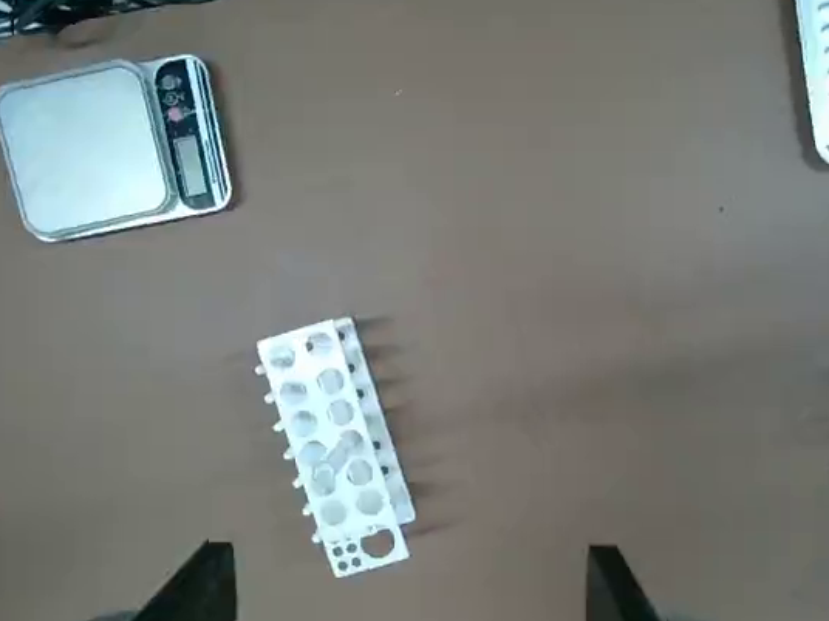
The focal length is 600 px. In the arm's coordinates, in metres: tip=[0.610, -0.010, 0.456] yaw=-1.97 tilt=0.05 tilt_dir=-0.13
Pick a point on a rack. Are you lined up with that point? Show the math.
Rack: at (333, 442)
Spot straight below the gripper: (452, 374)
Gap right in the picture ≈ -0.102 m
Gap up in the picture ≈ -0.049 m
Picture right, in the arm's axes = (cos(yaw), sin(yaw)) = (cos(-1.97), sin(-1.97)) = (-0.389, -0.921)
Picture up, in the arm's axes = (-sin(yaw), cos(yaw)) = (0.921, -0.389)
Move = gap right · picture right + gap up · picture up = -0.102 · (-0.389, -0.921) + (-0.049) · (0.921, -0.389) = (-0.005, 0.113) m
New position = tip + move = (0.610, -0.010) + (-0.005, 0.113) = (0.605, 0.103) m
Length of the move = √((-0.005)² + 0.113²) = 0.113 m
Lined up (within 0.02 m)? 0.113 ≥ 0.02, so no
